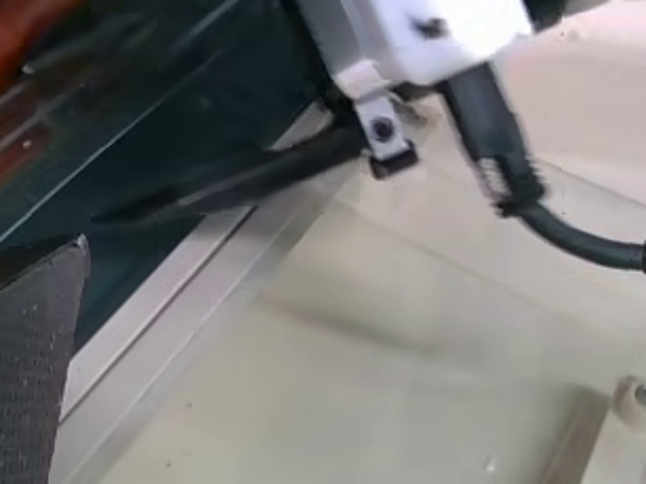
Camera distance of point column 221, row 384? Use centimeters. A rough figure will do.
Roughly 26 centimeters from the viewpoint.
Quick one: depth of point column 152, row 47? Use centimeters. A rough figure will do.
24 centimeters from the camera.
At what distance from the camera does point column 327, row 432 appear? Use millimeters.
It's about 253 millimeters away.
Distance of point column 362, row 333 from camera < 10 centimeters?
nope
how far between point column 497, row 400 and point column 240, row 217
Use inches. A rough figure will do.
approx 4 inches
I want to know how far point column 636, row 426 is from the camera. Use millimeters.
Roughly 262 millimeters from the viewpoint.
